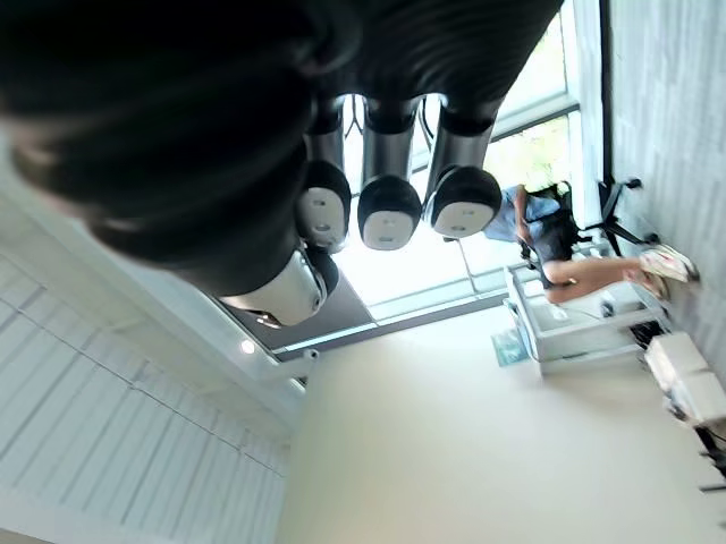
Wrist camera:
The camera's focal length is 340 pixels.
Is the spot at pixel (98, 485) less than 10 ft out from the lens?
Yes
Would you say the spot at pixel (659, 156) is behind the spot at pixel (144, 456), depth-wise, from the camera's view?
No
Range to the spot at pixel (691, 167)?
4.6 ft
